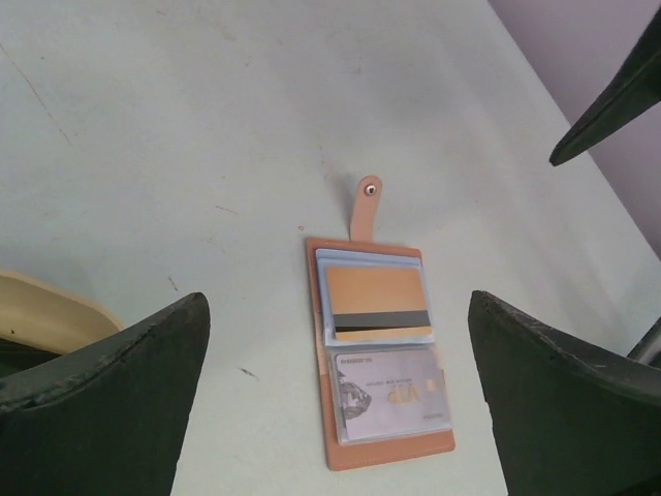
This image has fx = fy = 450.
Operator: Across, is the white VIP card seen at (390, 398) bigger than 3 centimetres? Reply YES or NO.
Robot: YES
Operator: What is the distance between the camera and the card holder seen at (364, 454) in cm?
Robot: around 28.5 centimetres
